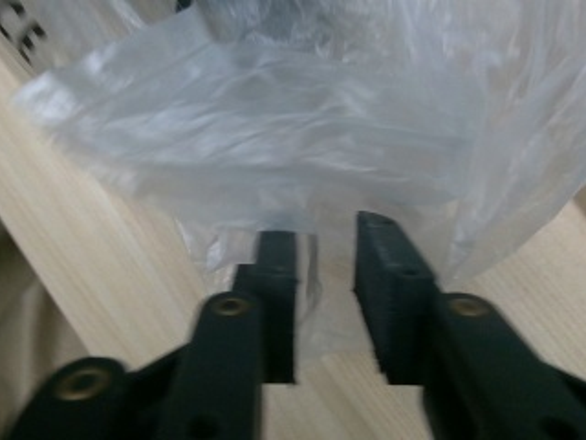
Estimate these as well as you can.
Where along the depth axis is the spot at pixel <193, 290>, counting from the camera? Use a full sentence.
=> The spot at pixel <193, 290> appears at a camera distance of 6.1 inches.
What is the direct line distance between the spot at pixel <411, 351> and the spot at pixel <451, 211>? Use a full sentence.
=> The spot at pixel <411, 351> and the spot at pixel <451, 211> sit about 2.9 inches from each other.
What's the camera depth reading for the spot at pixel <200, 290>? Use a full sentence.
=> The spot at pixel <200, 290> sits 6.1 inches from the camera.
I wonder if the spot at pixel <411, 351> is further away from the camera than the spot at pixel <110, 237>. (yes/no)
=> no
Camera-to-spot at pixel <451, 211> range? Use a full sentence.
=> The range from the camera to the spot at pixel <451, 211> is 5.4 inches.
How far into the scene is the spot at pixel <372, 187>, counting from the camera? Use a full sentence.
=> The depth at the spot at pixel <372, 187> is 5.6 inches.
